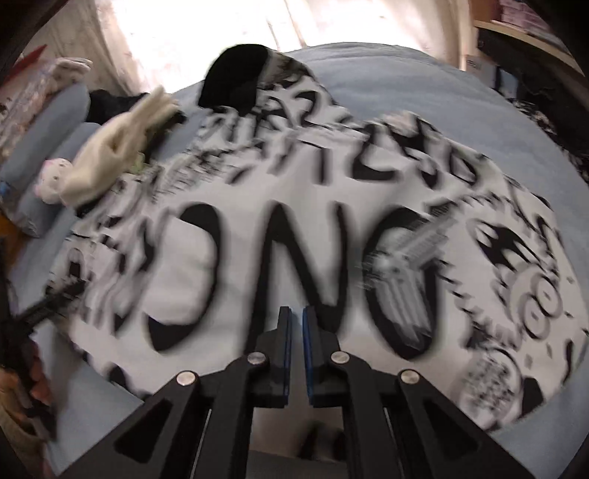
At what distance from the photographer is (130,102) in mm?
820

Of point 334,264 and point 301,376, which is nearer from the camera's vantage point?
point 301,376

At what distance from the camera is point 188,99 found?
24.90 inches

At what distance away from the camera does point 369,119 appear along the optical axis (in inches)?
10.49

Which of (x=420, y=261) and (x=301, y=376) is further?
(x=420, y=261)

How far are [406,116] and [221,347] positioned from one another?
27.3cm

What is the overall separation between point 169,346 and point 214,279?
0.056 m

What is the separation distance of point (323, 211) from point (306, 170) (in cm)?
4.3

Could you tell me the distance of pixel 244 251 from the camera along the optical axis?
0.145m

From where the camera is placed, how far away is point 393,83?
1.147 ft

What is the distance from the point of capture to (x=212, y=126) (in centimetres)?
31.8

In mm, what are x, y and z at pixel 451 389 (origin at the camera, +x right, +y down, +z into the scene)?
(84, 78, 78)

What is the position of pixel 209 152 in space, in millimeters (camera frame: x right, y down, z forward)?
(-110, -115, 266)

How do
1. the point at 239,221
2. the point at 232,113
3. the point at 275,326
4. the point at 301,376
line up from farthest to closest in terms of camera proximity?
the point at 232,113, the point at 239,221, the point at 275,326, the point at 301,376

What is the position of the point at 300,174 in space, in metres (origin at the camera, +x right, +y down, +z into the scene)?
(0.004, -0.051, 0.172)

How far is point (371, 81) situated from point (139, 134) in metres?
0.477

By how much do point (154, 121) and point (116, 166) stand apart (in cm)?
14.1

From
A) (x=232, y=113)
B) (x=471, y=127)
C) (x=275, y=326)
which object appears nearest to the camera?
(x=275, y=326)

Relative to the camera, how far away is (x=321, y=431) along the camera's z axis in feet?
0.265

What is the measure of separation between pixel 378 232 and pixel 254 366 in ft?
0.372

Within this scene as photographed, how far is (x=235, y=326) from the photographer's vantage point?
0.395ft

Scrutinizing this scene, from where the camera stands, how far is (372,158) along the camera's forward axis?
0.177 m

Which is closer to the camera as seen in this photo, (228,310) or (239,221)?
(228,310)
